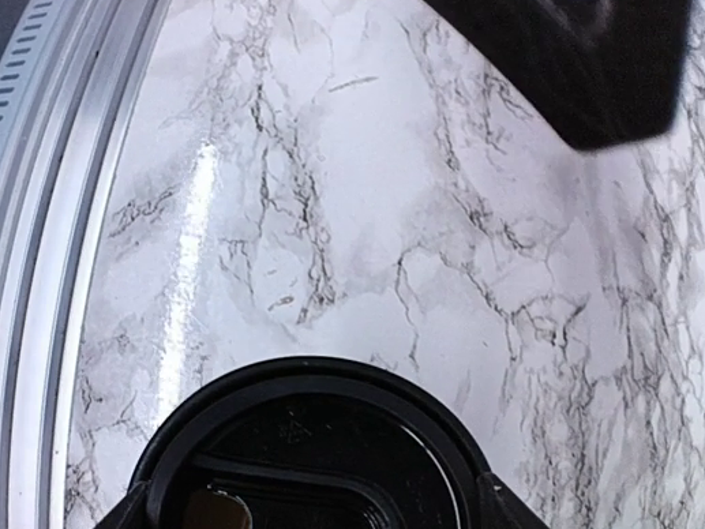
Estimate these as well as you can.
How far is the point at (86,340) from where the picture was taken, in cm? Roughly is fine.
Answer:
20 centimeters
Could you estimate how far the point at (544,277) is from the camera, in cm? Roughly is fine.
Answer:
22 centimeters
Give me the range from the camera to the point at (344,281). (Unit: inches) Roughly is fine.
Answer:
9 inches
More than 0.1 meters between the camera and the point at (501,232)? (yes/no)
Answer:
yes
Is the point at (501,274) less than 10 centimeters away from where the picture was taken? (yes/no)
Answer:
no
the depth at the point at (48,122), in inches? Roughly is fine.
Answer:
9 inches
